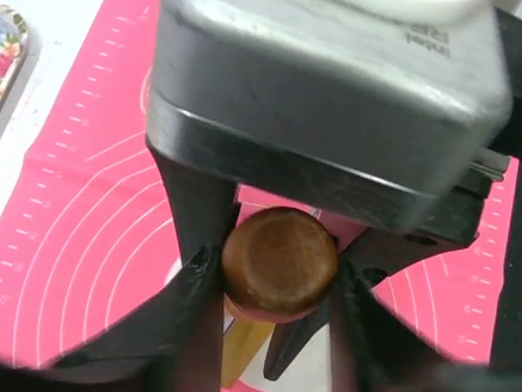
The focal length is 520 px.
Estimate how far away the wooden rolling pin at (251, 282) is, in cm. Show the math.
Real size ≈ 2.3 cm
Edge pixels: (222, 251), (287, 322)
Size in the image = √((287 - 222)² + (322 - 251)²) = 96 px
Depth = focal length × real size / size in the image = 520 × 2.3 / 96 = 12.5 cm
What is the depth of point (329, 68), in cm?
5.5
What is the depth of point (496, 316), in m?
0.324
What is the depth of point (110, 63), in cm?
33.2
